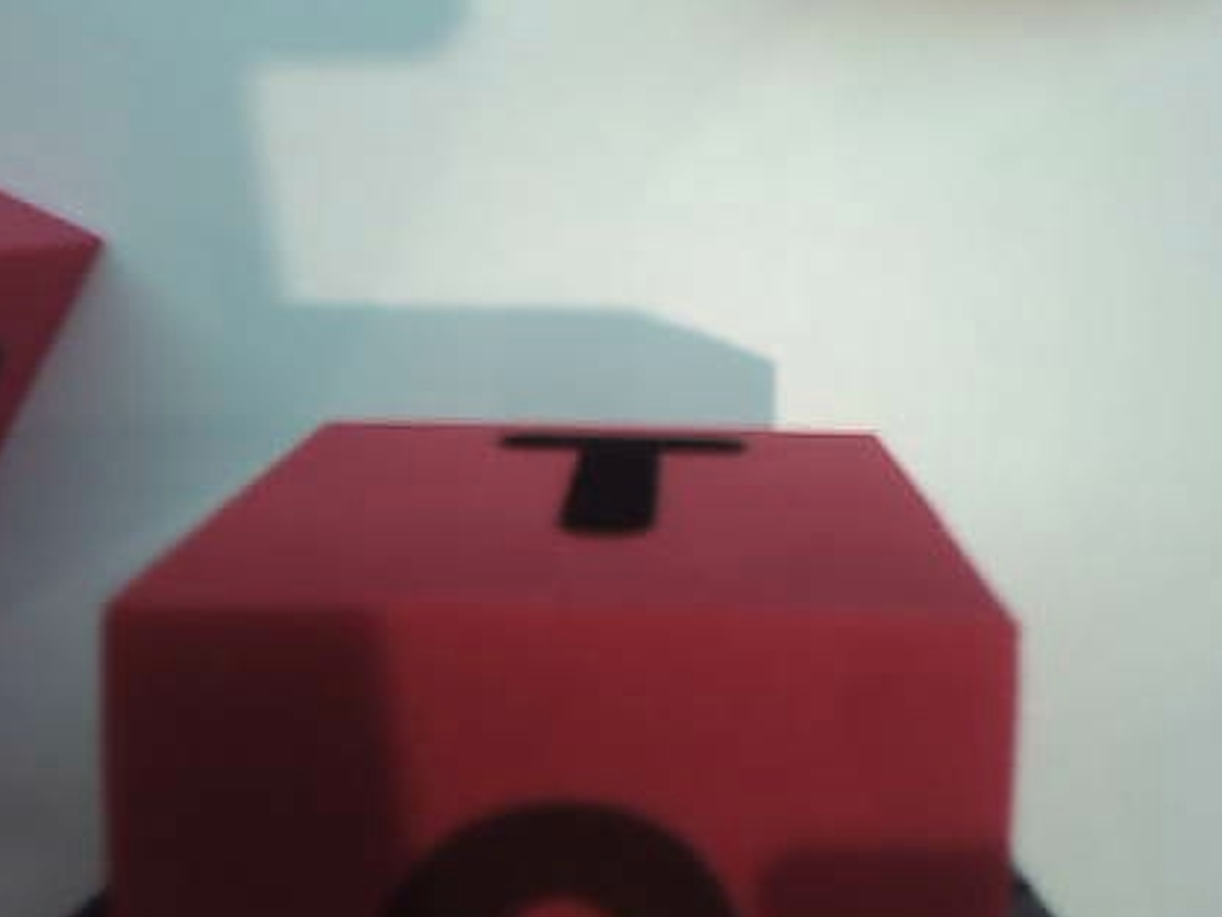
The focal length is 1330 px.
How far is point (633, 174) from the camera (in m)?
0.143
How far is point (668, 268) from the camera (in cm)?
14.4
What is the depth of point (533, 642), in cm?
7.4
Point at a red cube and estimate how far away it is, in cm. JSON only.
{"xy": [527, 715], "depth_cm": 7.5}
